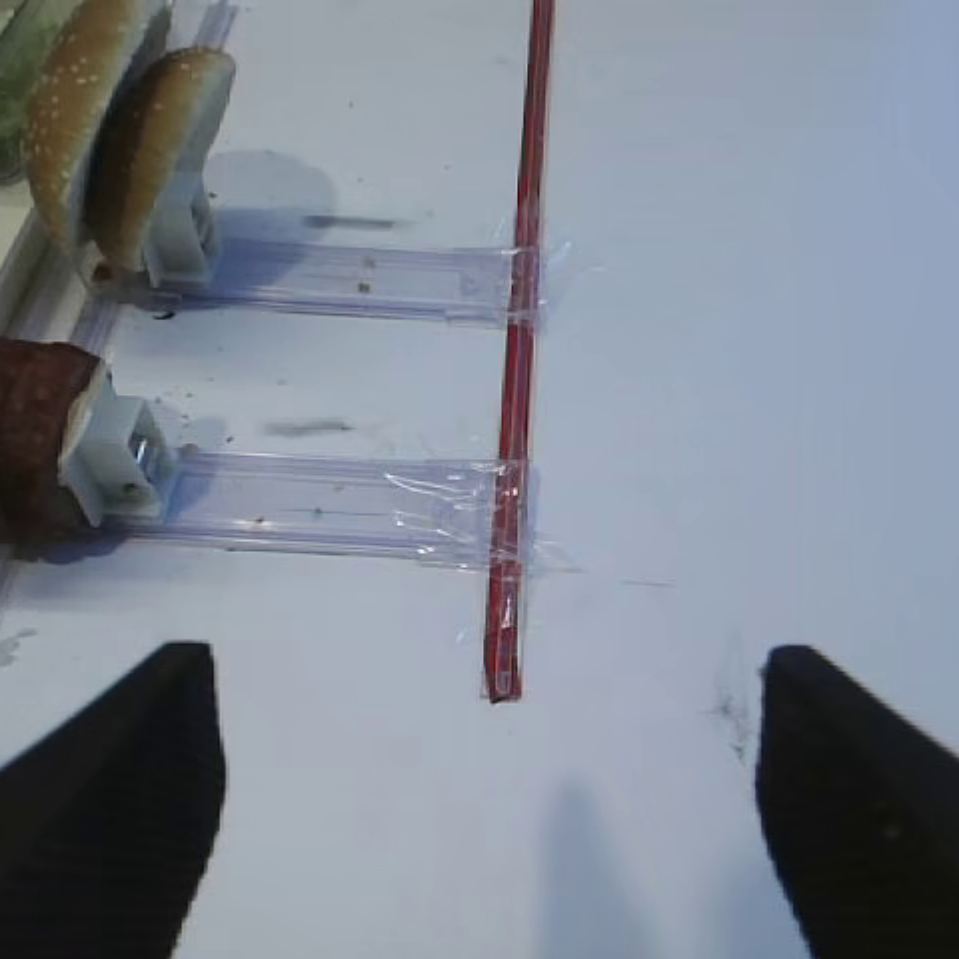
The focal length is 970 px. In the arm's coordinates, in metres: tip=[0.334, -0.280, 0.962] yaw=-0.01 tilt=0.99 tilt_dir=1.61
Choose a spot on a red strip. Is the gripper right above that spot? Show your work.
Red strip: pixel (518, 364)
Going straight down, the gripper lands at: (527, 942)
Gap right in the picture ≈ 0.001 m
Gap up in the picture ≈ 0.199 m
Picture right, in the arm's axes = (cos(yaw), sin(yaw)) = (cos(-0.01), sin(-0.01)) = (1.000, -0.010)
Picture up, in the arm's axes = (-sin(yaw), cos(yaw)) = (0.010, 1.000)
Move = gap right * picture right + gap up * picture up = 0.001 * (1.000, -0.010) + 0.199 * (0.010, 1.000) = (0.003, 0.199) m
Target = tip + move = (0.334, -0.280) + (0.003, 0.199) = (0.337, -0.081) m
Length of the move = sqrt(0.003^2 + 0.199^2) = 0.199 m
Lined up (within 0.02 m)? 0.199 >= 0.02, so no
